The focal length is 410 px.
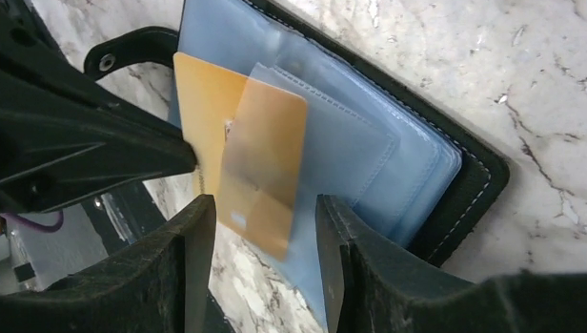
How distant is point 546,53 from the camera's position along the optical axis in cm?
9.9

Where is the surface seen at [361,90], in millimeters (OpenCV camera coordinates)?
(21, -24, 129)

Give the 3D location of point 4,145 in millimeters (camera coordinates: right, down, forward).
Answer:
(-118, -9, 165)

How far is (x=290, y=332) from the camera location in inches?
8.04

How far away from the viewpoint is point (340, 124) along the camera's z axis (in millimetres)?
135

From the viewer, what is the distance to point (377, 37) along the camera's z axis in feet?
0.427

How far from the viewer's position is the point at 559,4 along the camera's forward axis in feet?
0.310

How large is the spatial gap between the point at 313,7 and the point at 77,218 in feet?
1.245

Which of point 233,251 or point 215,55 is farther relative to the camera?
point 233,251

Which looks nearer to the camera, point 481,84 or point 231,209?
point 481,84

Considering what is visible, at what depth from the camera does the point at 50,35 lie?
364 mm

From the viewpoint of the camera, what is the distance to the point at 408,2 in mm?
120

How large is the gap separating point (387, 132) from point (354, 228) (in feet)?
0.111

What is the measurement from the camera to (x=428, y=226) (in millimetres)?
125

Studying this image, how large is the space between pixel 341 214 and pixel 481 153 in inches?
1.63

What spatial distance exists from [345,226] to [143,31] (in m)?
0.154

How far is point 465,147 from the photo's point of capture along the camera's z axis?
4.47 inches

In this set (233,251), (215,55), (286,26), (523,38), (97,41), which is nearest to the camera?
(523,38)

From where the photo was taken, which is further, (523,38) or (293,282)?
(293,282)

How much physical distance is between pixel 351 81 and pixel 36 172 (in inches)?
5.58

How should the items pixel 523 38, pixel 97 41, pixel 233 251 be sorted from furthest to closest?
pixel 97 41, pixel 233 251, pixel 523 38

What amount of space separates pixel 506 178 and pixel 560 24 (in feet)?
0.130

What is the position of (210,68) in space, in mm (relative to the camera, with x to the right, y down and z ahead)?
(-30, -35, 145)
